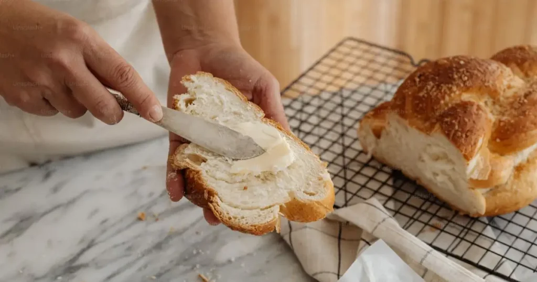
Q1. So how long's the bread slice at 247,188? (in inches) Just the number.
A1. 5.7

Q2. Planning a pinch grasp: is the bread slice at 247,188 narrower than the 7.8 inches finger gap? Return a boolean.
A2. True

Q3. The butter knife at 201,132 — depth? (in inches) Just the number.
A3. 25.4

